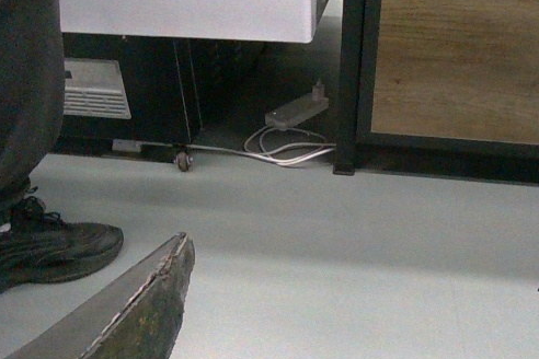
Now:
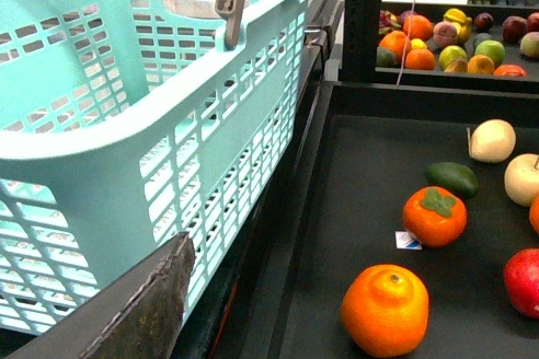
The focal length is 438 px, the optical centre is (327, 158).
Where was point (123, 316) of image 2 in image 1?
on the gripper
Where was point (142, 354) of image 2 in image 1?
on the gripper
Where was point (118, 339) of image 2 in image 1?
on the gripper
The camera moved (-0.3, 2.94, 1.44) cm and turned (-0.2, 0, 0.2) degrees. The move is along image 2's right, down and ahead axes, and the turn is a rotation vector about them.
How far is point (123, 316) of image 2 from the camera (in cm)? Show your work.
Same point in image 1: it moves with the camera, so can't triangulate
Depth ≈ 7.1 cm
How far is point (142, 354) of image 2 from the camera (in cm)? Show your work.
Same point in image 1: it moves with the camera, so can't triangulate
Depth ≈ 7.9 cm
